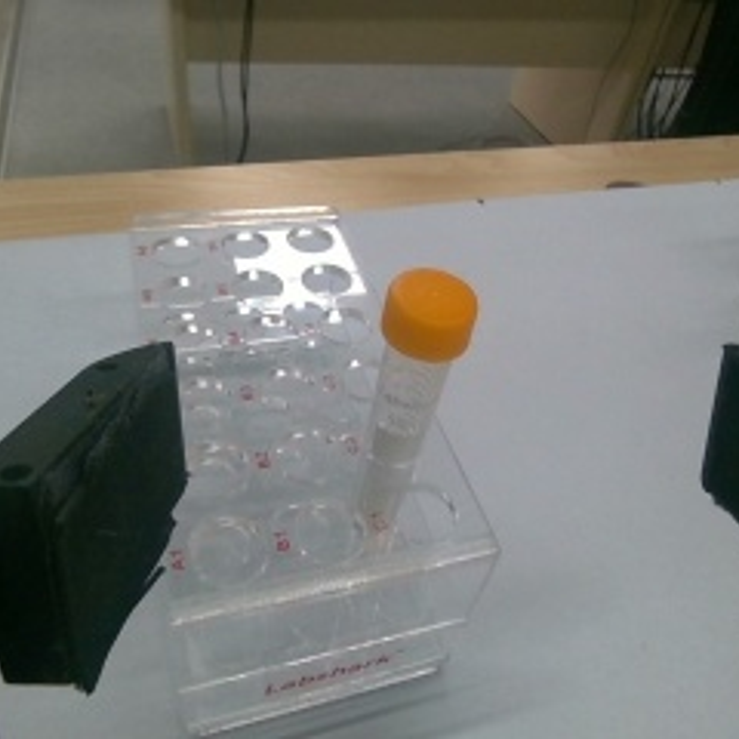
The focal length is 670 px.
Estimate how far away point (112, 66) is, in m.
2.16
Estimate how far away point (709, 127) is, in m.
1.40
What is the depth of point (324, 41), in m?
1.44
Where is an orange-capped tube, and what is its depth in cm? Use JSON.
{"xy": [432, 306], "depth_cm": 14.6}
